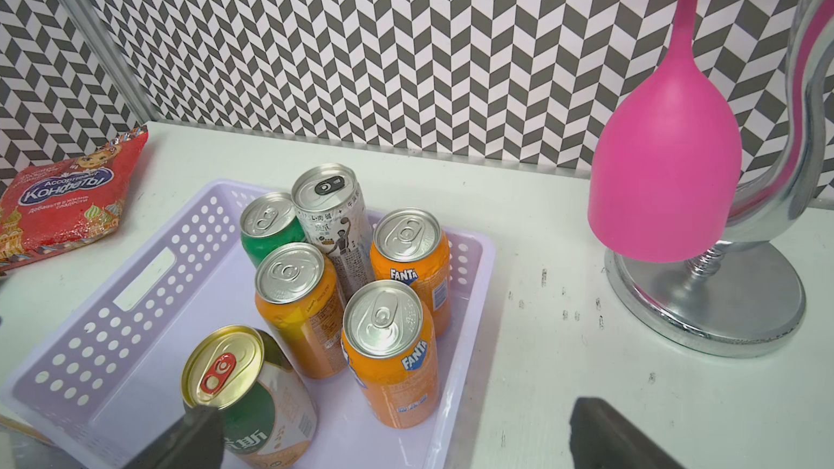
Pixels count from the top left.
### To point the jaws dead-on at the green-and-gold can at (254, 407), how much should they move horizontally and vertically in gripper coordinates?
0.078 m to the left; 0.120 m down

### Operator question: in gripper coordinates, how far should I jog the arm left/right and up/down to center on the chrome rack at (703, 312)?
0.277 m to the right; 0.124 m down

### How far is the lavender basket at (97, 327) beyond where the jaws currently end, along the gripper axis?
0.194 m

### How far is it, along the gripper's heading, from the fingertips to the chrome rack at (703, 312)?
0.179 m

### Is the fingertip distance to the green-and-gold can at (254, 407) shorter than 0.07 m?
no

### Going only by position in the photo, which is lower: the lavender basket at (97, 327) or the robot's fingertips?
the robot's fingertips

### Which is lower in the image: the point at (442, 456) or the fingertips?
the point at (442, 456)

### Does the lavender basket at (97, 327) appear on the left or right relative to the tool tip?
left

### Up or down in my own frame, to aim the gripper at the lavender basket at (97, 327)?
down

